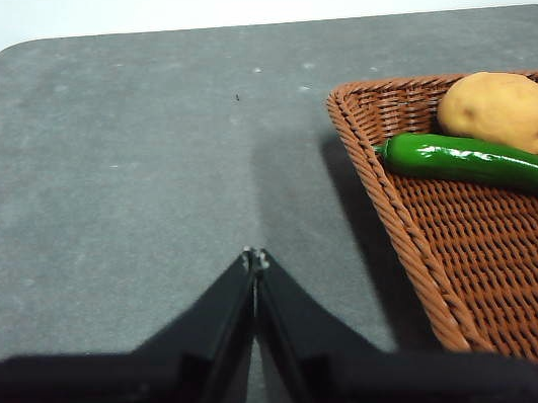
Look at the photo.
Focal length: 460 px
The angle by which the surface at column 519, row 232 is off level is 1 deg.
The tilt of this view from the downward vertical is 53 deg.
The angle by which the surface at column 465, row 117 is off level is 67 deg.
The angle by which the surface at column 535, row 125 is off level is 57 deg.
